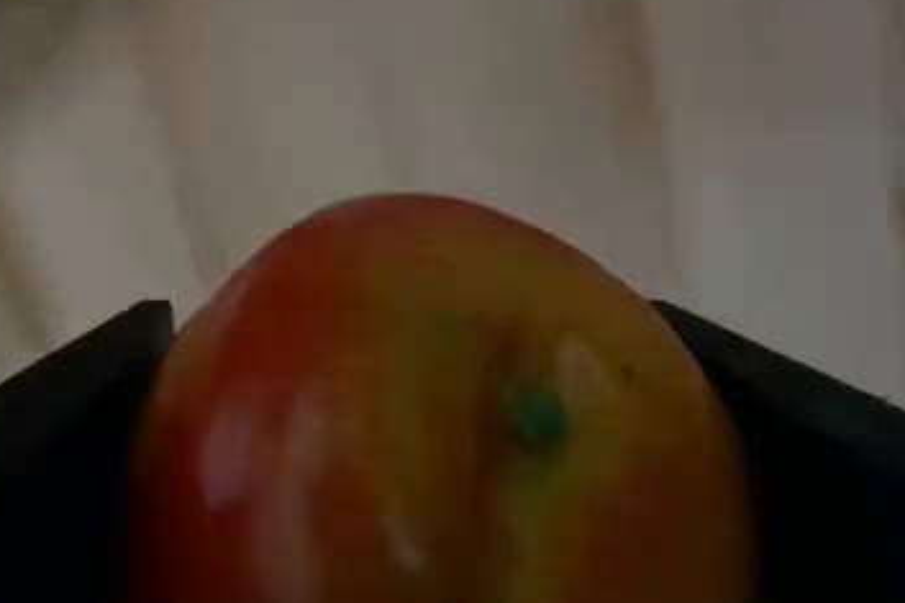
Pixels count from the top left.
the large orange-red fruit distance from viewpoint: 7.0 cm
